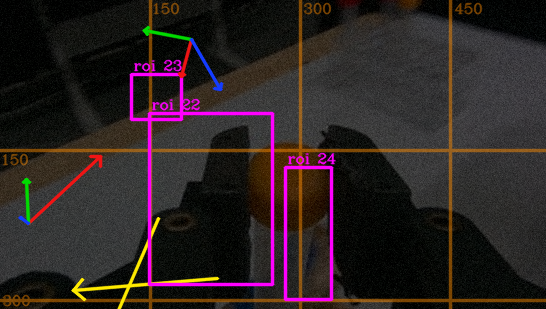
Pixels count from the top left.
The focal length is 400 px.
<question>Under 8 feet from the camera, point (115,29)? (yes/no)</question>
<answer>Yes.</answer>
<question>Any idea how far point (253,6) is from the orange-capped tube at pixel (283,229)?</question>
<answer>Around 8.8 feet.</answer>
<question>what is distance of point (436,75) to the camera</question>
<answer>Around 1.4 feet.</answer>
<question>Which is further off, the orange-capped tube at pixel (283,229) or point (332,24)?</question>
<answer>Point (332,24).</answer>
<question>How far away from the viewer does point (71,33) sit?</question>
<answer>Around 5.2 feet.</answer>
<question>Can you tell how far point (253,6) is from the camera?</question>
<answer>Around 8.4 feet.</answer>
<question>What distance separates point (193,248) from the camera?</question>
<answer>Around 0.2 feet.</answer>
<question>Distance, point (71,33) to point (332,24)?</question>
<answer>Around 3.6 feet.</answer>
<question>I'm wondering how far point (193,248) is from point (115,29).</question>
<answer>Around 6.1 feet.</answer>
